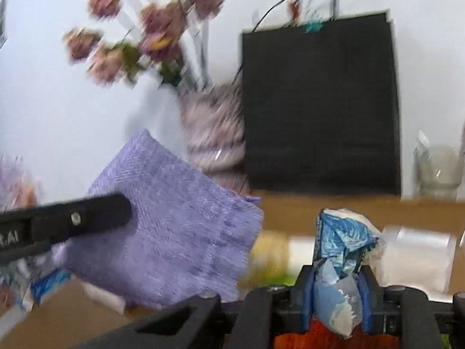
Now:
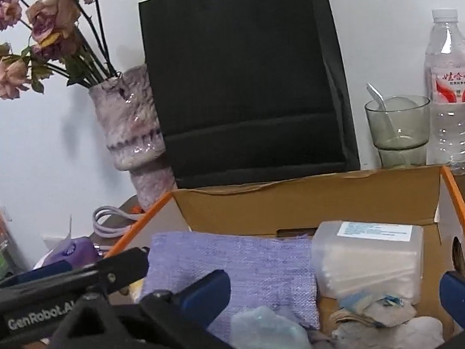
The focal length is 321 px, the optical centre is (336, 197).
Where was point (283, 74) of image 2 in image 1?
[359, 117]
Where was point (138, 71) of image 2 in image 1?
[230, 88]
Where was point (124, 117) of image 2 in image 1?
[210, 125]
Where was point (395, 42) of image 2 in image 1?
[443, 102]
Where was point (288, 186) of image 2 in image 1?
[352, 203]
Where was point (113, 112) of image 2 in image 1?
[200, 119]
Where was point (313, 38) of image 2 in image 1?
[386, 93]
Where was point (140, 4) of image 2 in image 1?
[244, 34]
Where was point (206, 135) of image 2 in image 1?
[284, 154]
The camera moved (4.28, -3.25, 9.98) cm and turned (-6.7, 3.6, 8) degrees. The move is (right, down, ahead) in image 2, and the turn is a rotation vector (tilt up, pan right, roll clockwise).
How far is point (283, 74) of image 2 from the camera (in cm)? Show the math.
In image 1: (359, 117)
Lens distortion: too large to triangulate
Depth ≈ 33.0 cm
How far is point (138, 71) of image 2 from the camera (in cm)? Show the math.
In image 1: (230, 88)
Lens distortion: too large to triangulate
Depth ≈ 37.8 cm
